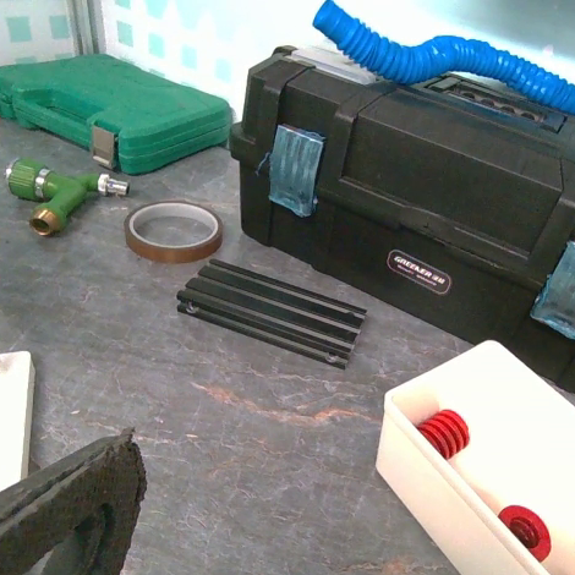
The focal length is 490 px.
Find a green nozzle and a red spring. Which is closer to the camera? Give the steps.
Green nozzle: pixel (61, 195), depth ≈ 47.1 cm
Red spring: pixel (444, 431), depth ≈ 32.3 cm
Depths: 32.3 < 47.1
Closer: red spring
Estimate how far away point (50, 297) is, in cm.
39.7
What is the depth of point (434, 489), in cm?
27.3
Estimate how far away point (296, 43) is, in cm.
60.1
